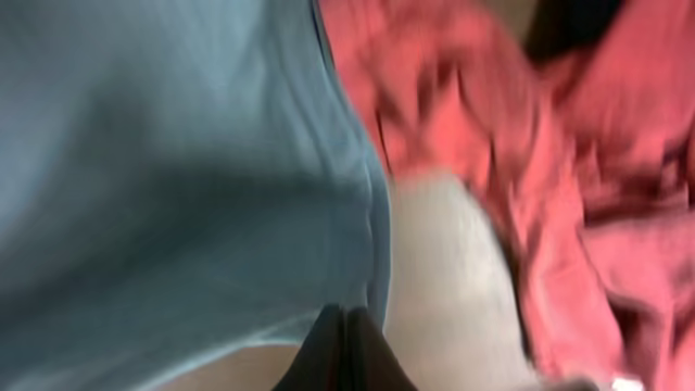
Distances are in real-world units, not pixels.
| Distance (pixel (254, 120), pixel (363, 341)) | 0.146 meters |
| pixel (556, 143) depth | 0.165 meters |
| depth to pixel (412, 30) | 0.157 meters |
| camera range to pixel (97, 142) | 0.186 meters |
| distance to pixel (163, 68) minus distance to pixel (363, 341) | 0.105 meters |
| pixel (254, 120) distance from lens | 0.188 meters |
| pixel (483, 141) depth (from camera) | 0.179 meters |
